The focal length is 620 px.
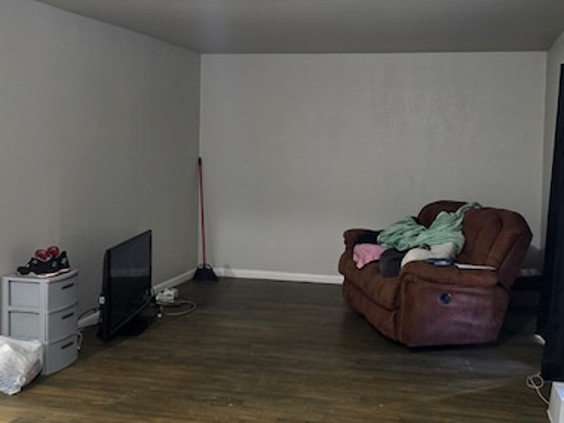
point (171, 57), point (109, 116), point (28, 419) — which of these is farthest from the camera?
point (171, 57)

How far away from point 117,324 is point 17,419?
1247mm

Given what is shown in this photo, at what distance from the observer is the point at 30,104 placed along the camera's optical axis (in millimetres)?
4190

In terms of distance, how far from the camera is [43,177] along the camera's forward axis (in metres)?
4.38

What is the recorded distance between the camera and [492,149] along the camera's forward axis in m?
5.87

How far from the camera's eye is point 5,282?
4011 mm

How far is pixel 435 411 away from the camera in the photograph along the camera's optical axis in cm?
340

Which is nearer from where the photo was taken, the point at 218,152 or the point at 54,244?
the point at 54,244

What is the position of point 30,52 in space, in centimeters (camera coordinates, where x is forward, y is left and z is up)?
(415, 164, 105)

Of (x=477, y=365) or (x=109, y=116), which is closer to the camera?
(x=477, y=365)

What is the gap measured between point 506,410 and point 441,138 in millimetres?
3182

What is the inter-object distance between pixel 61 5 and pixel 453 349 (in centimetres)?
362

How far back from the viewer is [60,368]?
407cm

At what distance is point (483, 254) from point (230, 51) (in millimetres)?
3269

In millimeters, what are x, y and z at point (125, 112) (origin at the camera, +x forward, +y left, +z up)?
(5276, 1303, 842)

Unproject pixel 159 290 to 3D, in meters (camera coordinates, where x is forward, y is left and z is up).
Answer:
(5.91, 1.11, -0.71)

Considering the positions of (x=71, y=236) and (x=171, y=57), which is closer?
(x=71, y=236)

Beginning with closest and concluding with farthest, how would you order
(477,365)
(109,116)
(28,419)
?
1. (28,419)
2. (477,365)
3. (109,116)

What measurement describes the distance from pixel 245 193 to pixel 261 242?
547 millimetres

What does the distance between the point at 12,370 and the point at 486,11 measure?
360 centimetres

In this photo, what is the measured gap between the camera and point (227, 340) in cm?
463

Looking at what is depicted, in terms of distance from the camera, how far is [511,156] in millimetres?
5819

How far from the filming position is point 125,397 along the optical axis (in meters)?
3.67
